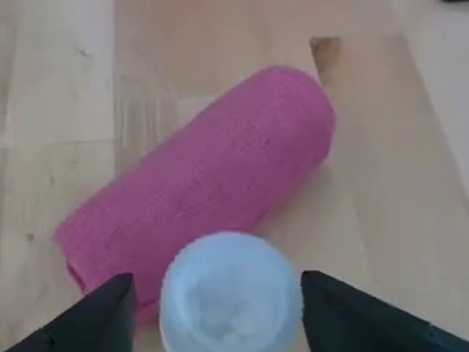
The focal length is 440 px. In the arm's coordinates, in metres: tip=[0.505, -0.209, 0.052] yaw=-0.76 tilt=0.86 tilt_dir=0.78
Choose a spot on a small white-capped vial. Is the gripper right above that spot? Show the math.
Small white-capped vial: pixel (229, 309)
Where the gripper would land: (218, 286)
Error right in the picture ≈ 0.001 m
Error up in the picture ≈ -0.009 m
Picture right, in the arm's axes = (cos(yaw), sin(yaw)) = (cos(-0.76), sin(-0.76)) = (0.725, -0.689)
Picture up, in the arm's axes = (-sin(yaw), cos(yaw)) = (0.689, 0.725)
Move = error right × picture right + error up × picture up = 0.001 × (0.725, -0.689) + (-0.009) × (0.689, 0.725) = (-0.005, -0.007) m
Target = tip + move = (0.505, -0.209) + (-0.005, -0.007) = (0.500, -0.216) m
Length of the move = √((-0.005)² + (-0.007)²) = 0.009 m
Lined up (within 0.02 m)? 0.009 < 0.02, so yes
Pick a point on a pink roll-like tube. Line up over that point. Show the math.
Pink roll-like tube: pixel (209, 179)
Where the gripper would land: (218, 286)
Error right in the picture ≈ 0.000 m
Error up in the picture ≈ 0.037 m
Picture right, in the arm's axes = (cos(yaw), sin(yaw)) = (cos(-0.76), sin(-0.76)) = (0.725, -0.689)
Picture up, in the arm's axes = (-sin(yaw), cos(yaw)) = (0.689, 0.725)
Move = error right × picture right + error up × picture up = 0.000 × (0.725, -0.689) + 0.037 × (0.689, 0.725) = (0.025, 0.027) m
Target = tip + move = (0.505, -0.209) + (0.025, 0.027) = (0.530, -0.182) m
Length of the move = √(0.025² + 0.027²) = 0.037 m
Lined up before the move (within 0.02 m)? 0.037 ≥ 0.02, so no
